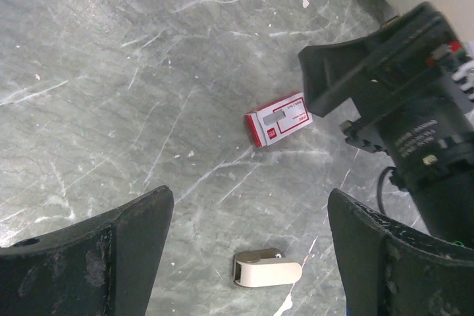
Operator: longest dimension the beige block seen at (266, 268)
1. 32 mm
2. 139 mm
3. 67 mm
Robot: 3. 67 mm
